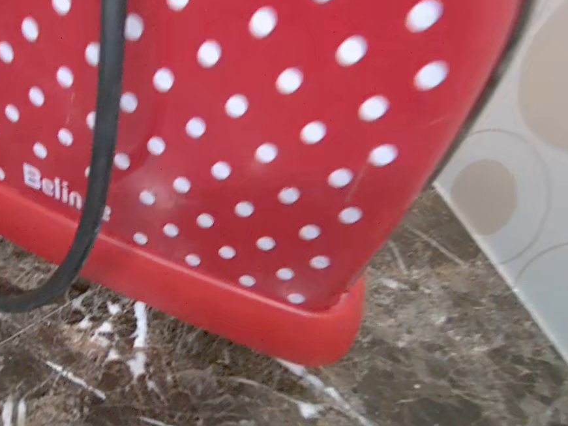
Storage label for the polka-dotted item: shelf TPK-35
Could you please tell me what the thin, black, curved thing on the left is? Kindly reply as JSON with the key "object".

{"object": "cord"}

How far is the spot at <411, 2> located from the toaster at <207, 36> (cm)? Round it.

Around 5 cm, point to point.

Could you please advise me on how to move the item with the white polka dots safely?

Please make sure it is unplugged and cool, then lift it with a firm, steady grip on its body.

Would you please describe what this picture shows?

A red appliance with white polka dots stands on a brown marbled surface beside a pale wall with a circle pattern, with a black cable hanging in front of it.

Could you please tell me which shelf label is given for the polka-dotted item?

The shelf label given is TPK-35.

